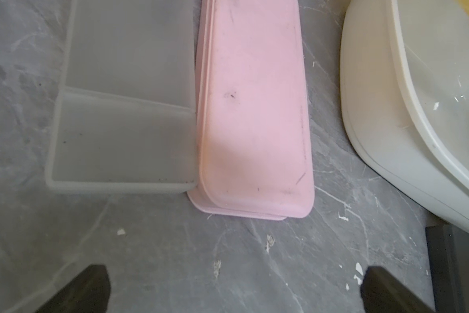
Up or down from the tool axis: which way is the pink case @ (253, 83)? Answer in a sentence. For pointing at the pink case @ (253, 83), the required vertical shift in the gripper's own frame is up.
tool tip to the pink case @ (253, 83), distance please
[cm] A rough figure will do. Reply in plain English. Straight-line range from the fingertips to the pink case @ (253, 83): 12 cm.
